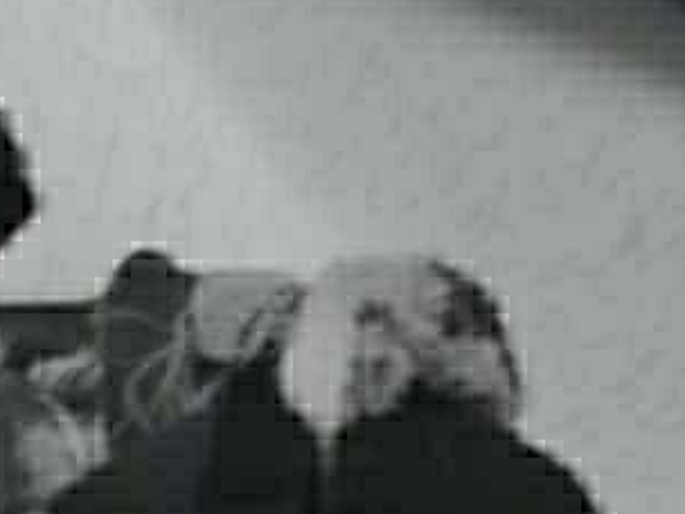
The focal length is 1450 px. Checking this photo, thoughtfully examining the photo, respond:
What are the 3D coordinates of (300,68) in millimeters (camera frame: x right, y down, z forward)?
(-9, -41, 322)

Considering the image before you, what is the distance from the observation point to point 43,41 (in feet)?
1.134

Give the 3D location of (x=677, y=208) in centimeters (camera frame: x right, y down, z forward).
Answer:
(6.5, -0.9, 28.1)

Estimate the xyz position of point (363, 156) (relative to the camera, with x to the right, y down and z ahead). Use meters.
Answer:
(0.005, -0.021, 0.305)

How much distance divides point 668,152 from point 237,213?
89mm

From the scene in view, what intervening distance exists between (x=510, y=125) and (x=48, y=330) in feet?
0.339

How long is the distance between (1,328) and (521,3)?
0.131 m

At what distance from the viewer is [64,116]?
331 mm

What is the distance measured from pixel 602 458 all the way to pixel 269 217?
89 millimetres

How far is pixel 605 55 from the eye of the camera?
305 millimetres

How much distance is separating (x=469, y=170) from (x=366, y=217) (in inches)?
0.92

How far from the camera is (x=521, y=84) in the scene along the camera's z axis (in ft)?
1.005

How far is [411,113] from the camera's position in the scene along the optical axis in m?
0.308

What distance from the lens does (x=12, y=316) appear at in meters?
0.298

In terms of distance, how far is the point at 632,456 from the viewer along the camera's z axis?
10.03 inches

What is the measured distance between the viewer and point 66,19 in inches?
13.71

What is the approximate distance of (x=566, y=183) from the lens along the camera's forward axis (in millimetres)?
290
